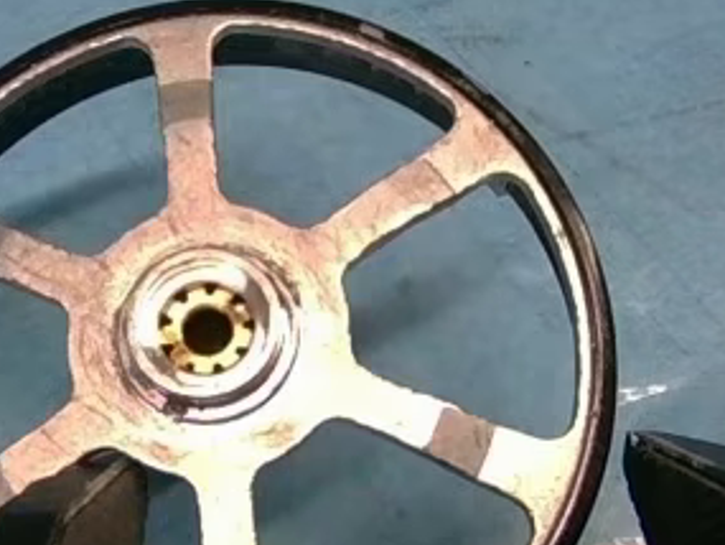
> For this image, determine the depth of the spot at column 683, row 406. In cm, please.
Around 15.5 cm.
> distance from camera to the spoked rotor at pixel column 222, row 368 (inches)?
Maybe 4.3 in.
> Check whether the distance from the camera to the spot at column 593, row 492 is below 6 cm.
no
